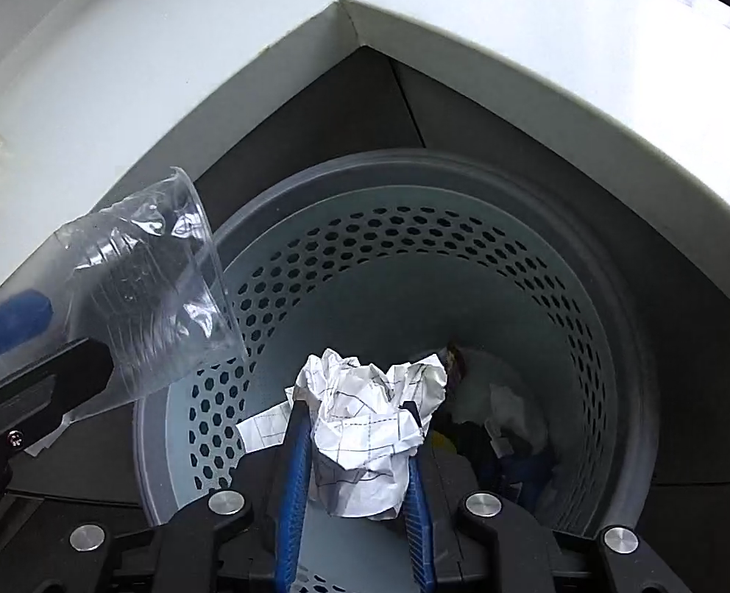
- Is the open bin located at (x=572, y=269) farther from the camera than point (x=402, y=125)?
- No.
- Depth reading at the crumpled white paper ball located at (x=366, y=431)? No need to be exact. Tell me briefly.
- 10 centimetres, roughly.
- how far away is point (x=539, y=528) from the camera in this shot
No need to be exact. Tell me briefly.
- Around 7 centimetres.
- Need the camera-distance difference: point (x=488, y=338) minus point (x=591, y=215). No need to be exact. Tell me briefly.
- It's 20 centimetres farther away.
